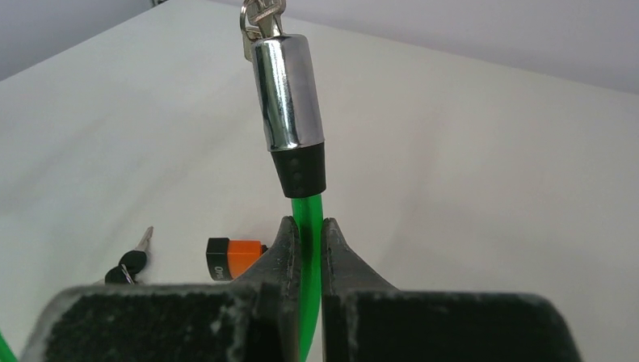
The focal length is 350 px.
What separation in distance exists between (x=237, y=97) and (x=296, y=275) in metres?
0.423

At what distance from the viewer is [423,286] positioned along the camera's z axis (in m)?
0.288

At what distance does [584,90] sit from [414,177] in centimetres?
29.5

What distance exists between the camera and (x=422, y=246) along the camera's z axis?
12.33 inches

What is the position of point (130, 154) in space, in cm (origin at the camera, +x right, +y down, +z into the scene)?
(-22.5, -3.1, 40.7)

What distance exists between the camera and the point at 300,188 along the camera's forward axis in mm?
128

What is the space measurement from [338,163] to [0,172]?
39.1 cm

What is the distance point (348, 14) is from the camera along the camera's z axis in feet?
1.959

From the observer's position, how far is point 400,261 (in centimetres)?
30.4

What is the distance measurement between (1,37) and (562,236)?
84.6 cm

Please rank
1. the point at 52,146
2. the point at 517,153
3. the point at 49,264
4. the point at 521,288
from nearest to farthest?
the point at 521,288 < the point at 49,264 < the point at 517,153 < the point at 52,146

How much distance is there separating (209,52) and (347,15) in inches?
9.54

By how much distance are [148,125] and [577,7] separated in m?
0.564

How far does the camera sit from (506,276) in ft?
0.955

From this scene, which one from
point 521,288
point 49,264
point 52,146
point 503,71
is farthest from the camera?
point 503,71

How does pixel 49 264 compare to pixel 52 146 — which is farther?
pixel 52 146

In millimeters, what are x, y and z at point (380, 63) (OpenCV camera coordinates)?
(91, -177, 527)

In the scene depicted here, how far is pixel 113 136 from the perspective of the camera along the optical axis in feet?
1.416

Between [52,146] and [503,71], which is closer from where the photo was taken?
[52,146]

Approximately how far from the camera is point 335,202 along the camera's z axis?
34.9 cm

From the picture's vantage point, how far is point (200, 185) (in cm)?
37.1

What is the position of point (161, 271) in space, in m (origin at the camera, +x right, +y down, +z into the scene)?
(-0.140, 0.080, 0.302)

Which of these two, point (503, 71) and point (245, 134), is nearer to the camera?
point (245, 134)
